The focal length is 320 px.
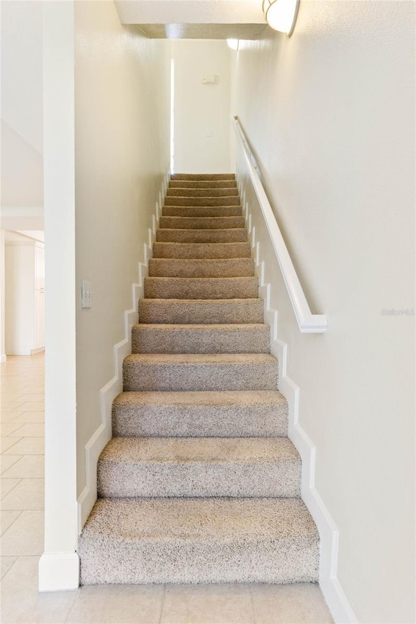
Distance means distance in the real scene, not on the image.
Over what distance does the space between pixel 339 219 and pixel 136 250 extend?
1567 mm

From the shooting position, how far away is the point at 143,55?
2.48 meters

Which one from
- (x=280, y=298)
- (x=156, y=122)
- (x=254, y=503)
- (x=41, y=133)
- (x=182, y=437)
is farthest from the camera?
(x=156, y=122)

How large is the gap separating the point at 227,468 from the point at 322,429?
1.53 ft

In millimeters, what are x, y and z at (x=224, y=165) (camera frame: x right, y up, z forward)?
(290, 2562, 5602)

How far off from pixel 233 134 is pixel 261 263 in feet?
12.5

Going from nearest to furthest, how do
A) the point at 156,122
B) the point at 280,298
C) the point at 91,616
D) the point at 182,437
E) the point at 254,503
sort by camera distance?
the point at 91,616 → the point at 254,503 → the point at 182,437 → the point at 280,298 → the point at 156,122

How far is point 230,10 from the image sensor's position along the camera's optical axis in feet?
5.85

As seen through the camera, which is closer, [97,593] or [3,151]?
[97,593]

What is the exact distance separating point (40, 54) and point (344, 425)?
2410mm

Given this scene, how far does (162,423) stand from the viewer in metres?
1.64

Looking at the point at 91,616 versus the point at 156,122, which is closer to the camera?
the point at 91,616

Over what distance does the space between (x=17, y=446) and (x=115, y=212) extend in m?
1.86

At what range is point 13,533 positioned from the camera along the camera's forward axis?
1468mm

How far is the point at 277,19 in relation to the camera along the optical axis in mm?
1598

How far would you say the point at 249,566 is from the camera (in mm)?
1212

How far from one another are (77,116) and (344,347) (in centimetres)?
126

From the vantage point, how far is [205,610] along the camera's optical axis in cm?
110

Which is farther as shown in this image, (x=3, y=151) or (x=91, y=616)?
(x=3, y=151)

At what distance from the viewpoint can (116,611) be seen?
110 centimetres

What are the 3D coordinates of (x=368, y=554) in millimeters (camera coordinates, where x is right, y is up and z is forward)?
(449, -676, 895)

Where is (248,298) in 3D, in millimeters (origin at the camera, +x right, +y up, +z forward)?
(320, 110, 2525)

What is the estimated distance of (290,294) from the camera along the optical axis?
1.31 m
